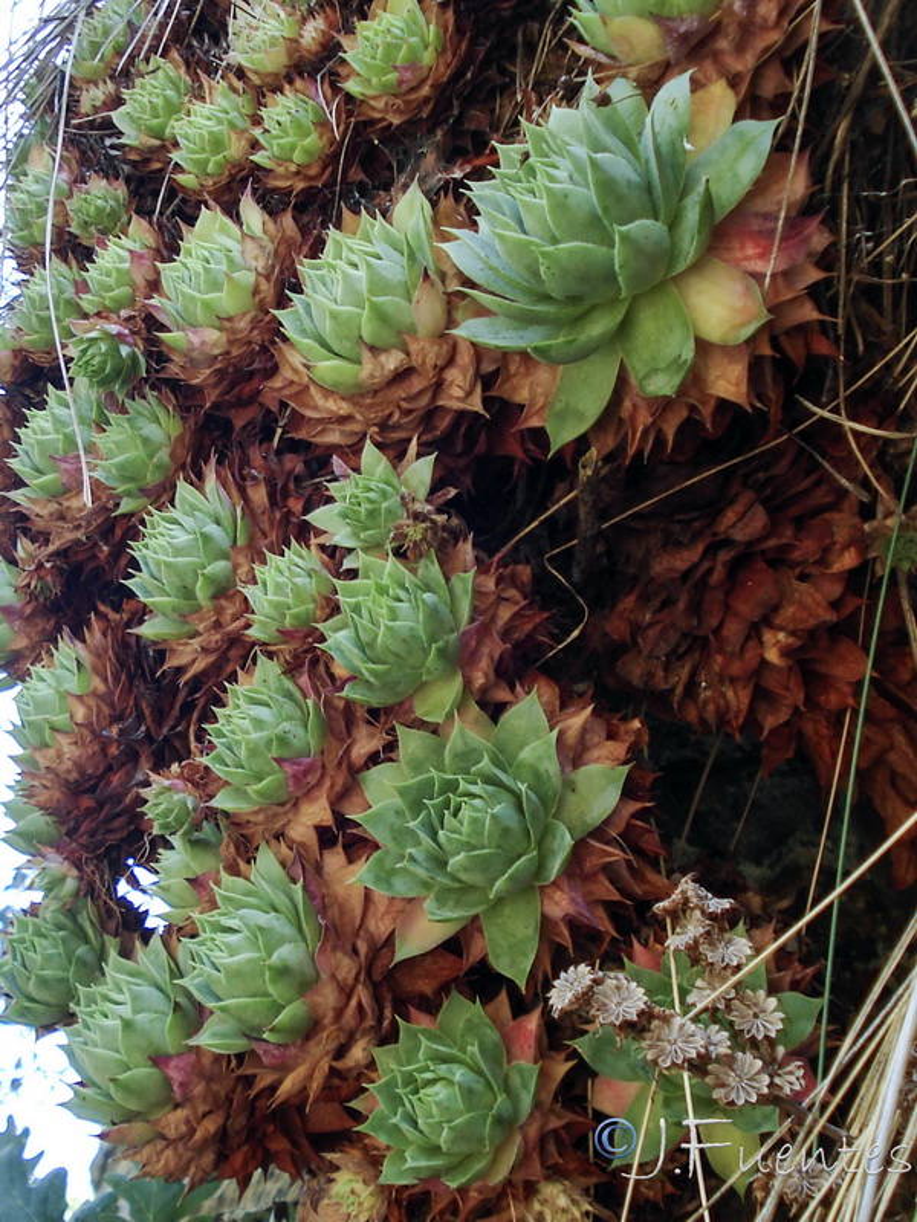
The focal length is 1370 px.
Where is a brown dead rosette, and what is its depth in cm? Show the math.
Pixel: (734, 594)
Endpoints: (679, 717), (798, 448)
Span in pixels = sqrt((798 - 679)^2 + (717 - 448)^2) = 294 px
Physical span ≈ 6.7 cm
Depth = focal length * physical span / span in pixels = 1370 * 6.7 / 294 = 31.2 cm
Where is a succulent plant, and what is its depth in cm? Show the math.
Pixel: (610, 245)
Endpoints: (552, 440), (686, 74)
Span in pixels = sqrt((686 - 552)^2 + (440 - 74)^2) = 390 px
Physical span ≈ 8.3 cm
Depth = focal length * physical span / span in pixels = 1370 * 8.3 / 390 = 29.2 cm
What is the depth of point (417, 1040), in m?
0.289
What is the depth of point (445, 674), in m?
0.307
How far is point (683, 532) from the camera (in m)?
0.318
